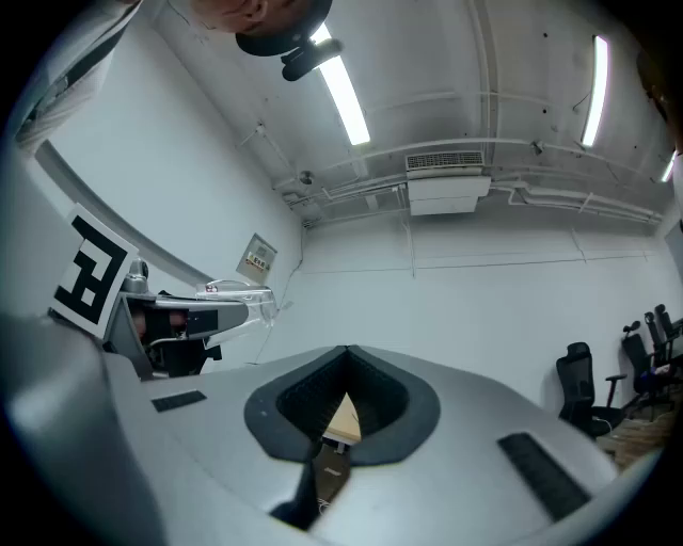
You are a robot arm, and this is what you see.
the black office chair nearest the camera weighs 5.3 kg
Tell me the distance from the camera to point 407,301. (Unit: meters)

1.76

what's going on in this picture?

it's a fisheye view past a gripper's dark fingers into a white-walled room with ceiling lights, black office chairs, a black and white marker with another device on the left, and part of a person at the top.

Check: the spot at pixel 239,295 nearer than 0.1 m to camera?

No.

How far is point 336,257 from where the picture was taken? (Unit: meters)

2.47

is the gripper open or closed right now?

it looks closed, with the dark fingertips meeting at the far end.

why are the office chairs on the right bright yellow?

the office chairs on the right aren't yellow, they're black.

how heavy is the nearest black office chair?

it weighs 5.3 kg.

